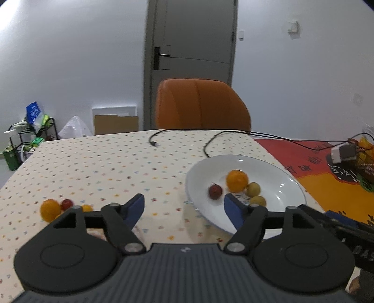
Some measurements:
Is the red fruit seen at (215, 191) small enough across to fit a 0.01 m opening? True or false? false
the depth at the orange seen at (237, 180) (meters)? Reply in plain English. From where the picture was taken, the orange seen at (237, 180) is about 0.285 m away.
